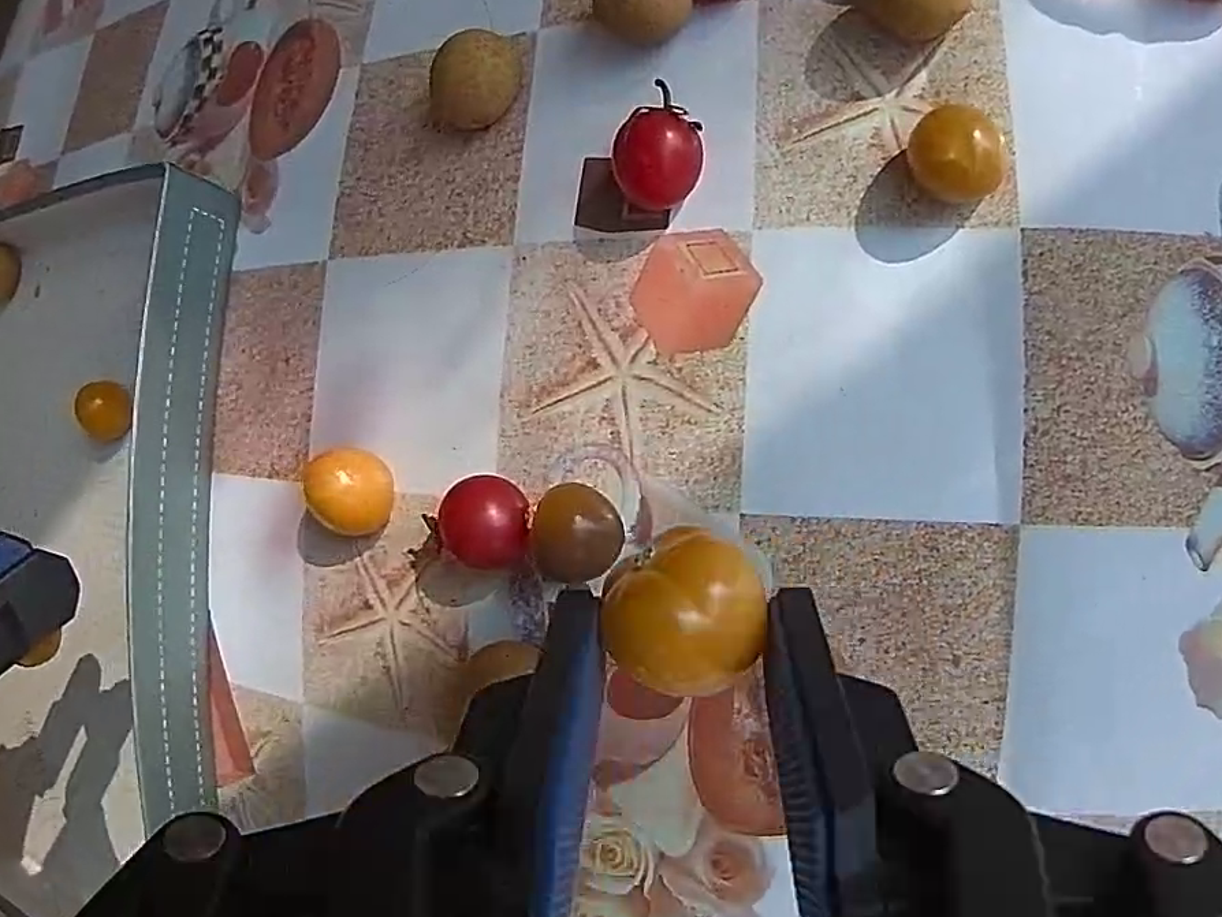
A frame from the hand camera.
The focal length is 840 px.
[request] If this photo were converted to a disparity image with closer points shown lighter, which would be darker, the larger yellow-orange tomato @ (685, 610) or the orange tomato @ (347, 491)?
[reply] the orange tomato
[request] From the camera's view, which side of the orange tomato @ (347, 491) faces away from the larger yellow-orange tomato @ (685, 610), right or left, so a sideways reach there won't hit the larger yellow-orange tomato @ (685, 610)?
[reply] left
[request] Is it correct to say that the red tomato @ (484, 521) sits farther from the camera than the larger yellow-orange tomato @ (685, 610)?
[reply] yes
[request] If a bug swapped left and right in a detector, which object would it wrongly call the left one, the larger yellow-orange tomato @ (685, 610) or the orange tomato @ (347, 491)?
[reply] the larger yellow-orange tomato
